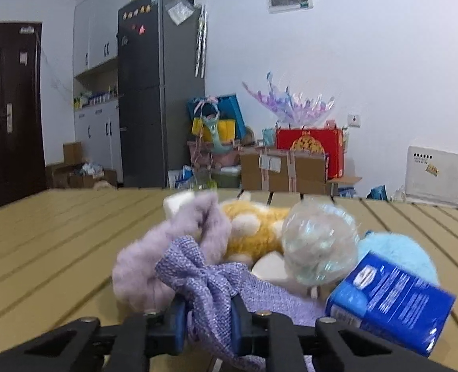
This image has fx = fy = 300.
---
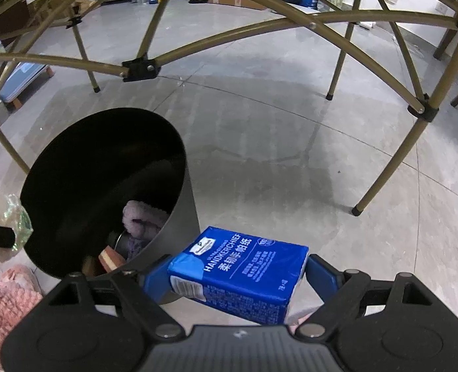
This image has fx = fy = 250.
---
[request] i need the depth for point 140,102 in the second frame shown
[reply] 72.8 centimeters
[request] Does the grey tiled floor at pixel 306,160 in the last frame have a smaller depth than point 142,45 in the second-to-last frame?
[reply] yes
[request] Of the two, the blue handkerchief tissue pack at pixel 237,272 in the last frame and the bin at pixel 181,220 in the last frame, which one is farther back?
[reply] the bin
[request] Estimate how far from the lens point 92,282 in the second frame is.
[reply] 8.2 centimeters
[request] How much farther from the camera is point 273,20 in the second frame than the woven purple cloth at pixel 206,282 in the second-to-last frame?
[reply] 9.9 centimeters
